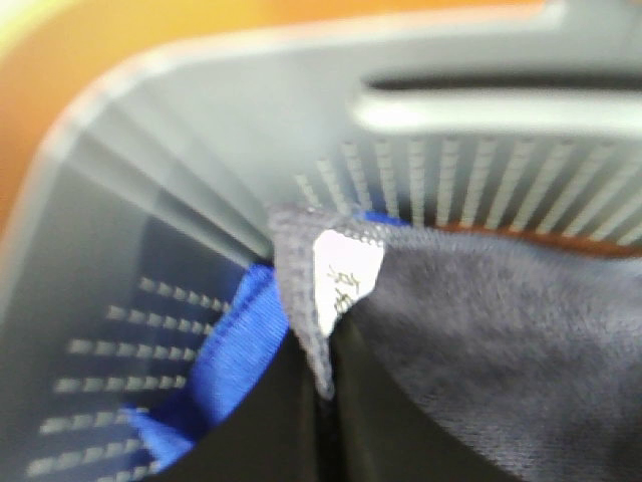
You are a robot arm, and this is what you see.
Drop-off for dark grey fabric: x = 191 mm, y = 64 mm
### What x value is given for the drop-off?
191 mm

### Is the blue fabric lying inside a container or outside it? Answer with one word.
Inside

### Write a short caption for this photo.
Dark grey and blue fabric lies in a light grey basket with slotted sides.

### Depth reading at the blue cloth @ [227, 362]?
~189 mm

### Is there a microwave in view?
No, there is no microwave in view.

